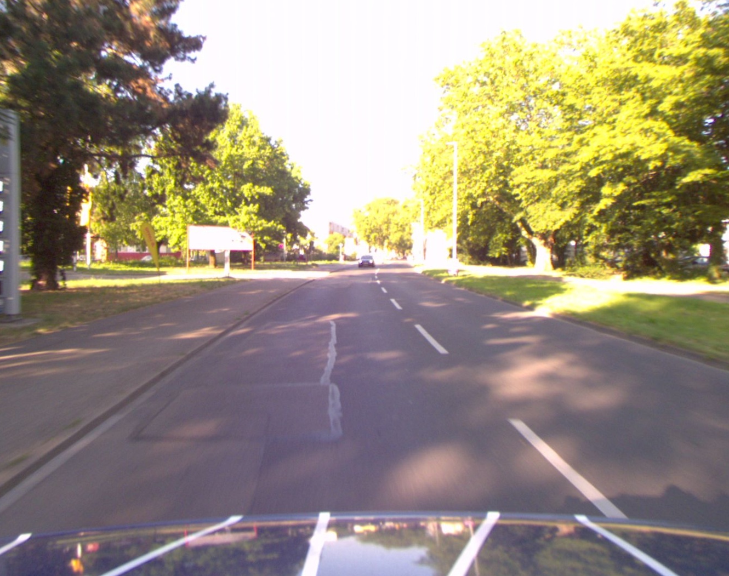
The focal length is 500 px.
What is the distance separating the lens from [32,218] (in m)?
14.4

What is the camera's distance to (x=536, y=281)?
2072cm

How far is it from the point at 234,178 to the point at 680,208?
89.7ft

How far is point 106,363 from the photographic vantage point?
710 centimetres

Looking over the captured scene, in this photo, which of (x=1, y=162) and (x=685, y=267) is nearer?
(x=1, y=162)

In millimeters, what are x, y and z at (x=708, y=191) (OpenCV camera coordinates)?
(17412, -4998, 26910)

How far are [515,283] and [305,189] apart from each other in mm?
32499

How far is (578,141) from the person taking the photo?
88.8 ft

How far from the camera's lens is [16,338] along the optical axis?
8.50 meters

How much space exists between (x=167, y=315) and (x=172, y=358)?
16.7 ft

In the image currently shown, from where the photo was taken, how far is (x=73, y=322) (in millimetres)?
10304

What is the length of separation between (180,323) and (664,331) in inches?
375

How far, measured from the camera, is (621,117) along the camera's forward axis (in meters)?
22.7

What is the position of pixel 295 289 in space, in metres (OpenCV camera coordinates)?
(-3.15, 0.05, 21.78)

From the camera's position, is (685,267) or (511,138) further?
(511,138)

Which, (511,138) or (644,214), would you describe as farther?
(511,138)

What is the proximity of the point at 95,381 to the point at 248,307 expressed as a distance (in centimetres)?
831

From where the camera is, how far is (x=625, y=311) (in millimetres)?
11395

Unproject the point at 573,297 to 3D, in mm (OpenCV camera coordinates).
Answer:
(5796, 234, 14662)

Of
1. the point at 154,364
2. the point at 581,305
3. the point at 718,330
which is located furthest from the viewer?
the point at 581,305

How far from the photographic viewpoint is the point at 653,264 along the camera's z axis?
101ft

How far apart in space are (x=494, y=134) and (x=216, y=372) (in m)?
30.9

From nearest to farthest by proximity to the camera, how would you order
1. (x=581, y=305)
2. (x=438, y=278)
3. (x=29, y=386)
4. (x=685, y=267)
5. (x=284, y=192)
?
(x=29, y=386) < (x=581, y=305) < (x=438, y=278) < (x=685, y=267) < (x=284, y=192)
